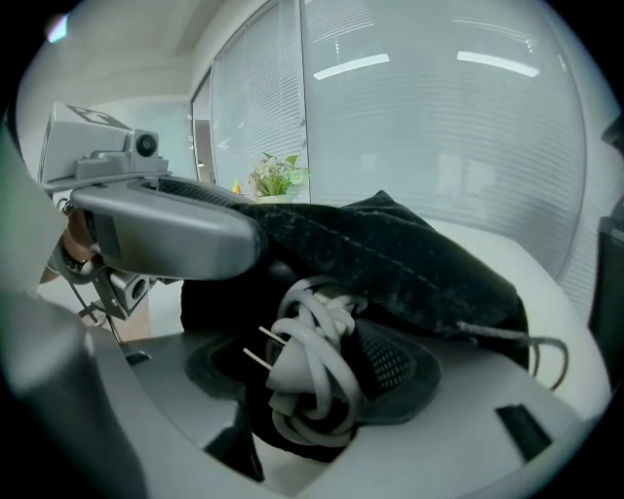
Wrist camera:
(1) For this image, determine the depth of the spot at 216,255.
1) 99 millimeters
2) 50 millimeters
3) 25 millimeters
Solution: 2)
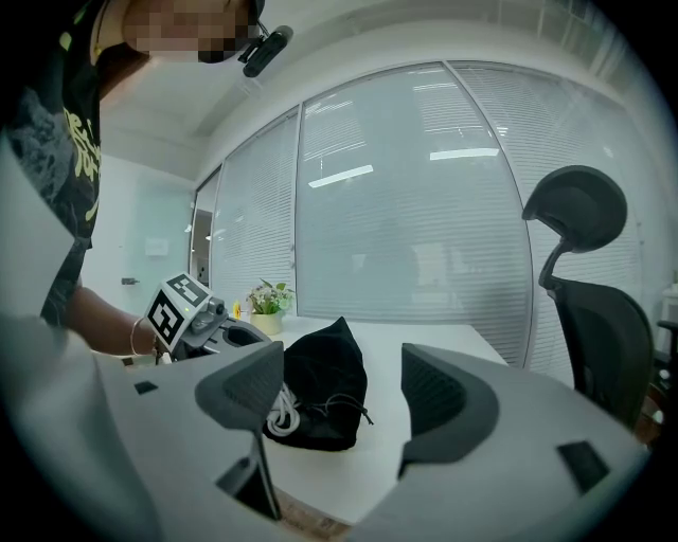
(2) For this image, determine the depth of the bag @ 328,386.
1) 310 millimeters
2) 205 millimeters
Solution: 2)
